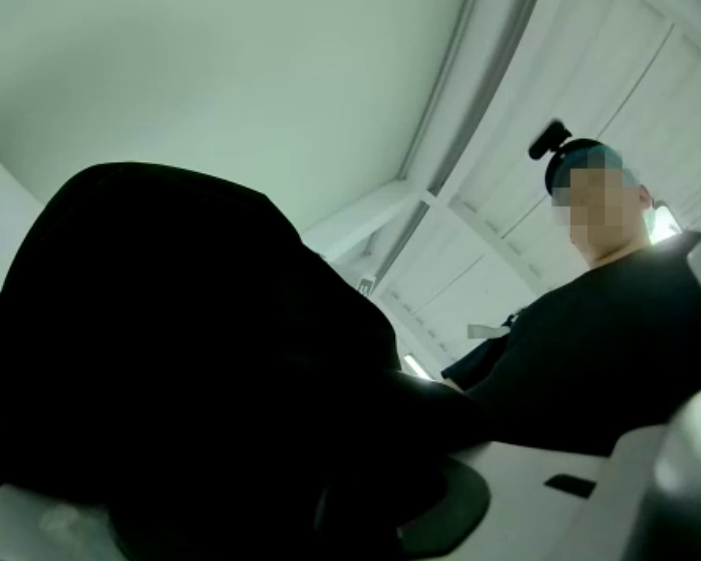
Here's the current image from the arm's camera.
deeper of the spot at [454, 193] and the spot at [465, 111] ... the spot at [454, 193]
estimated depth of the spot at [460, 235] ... 1.98 m
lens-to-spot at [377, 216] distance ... 1.51 m
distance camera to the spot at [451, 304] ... 2.47 m
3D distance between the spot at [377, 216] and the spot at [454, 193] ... 0.61 m
